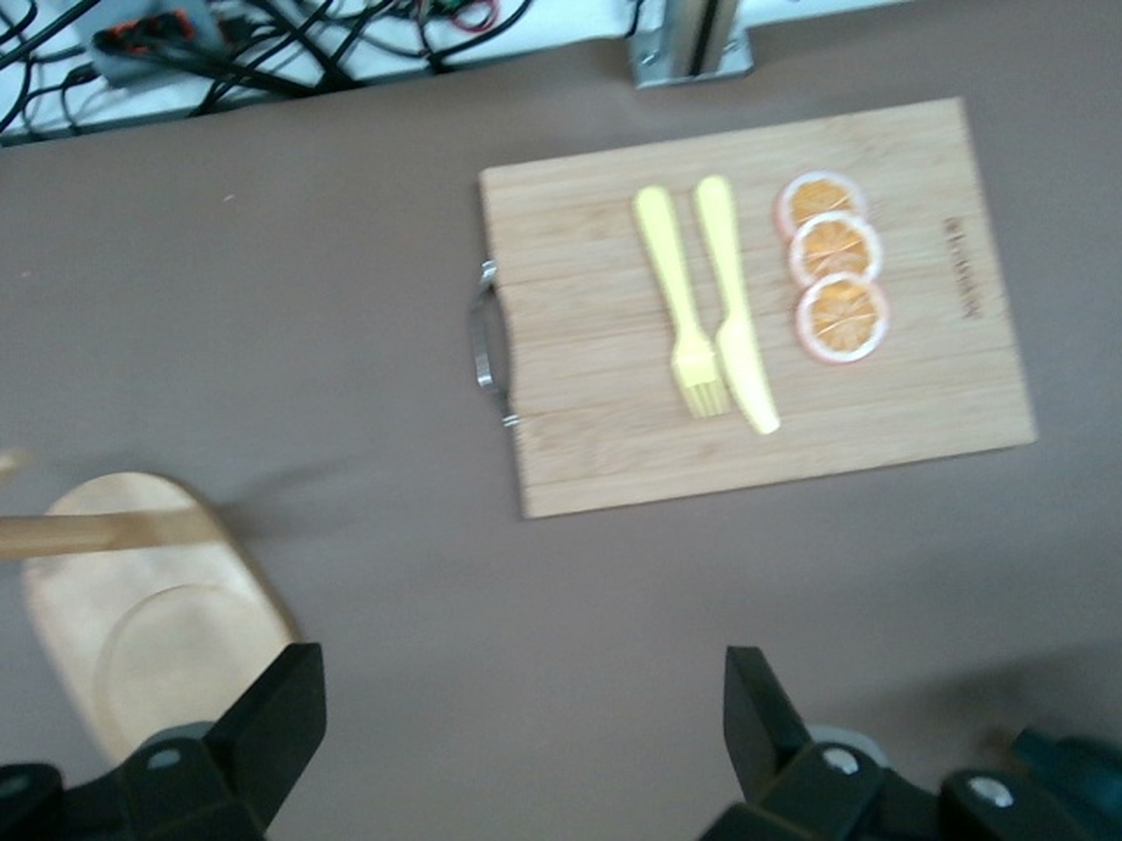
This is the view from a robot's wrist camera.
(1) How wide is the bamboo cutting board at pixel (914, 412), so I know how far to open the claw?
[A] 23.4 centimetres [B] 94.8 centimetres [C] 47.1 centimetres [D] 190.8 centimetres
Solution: [A]
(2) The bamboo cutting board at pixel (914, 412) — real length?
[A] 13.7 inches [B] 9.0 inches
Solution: [A]
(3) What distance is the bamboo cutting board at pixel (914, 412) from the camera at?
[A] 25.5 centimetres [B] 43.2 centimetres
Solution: [B]
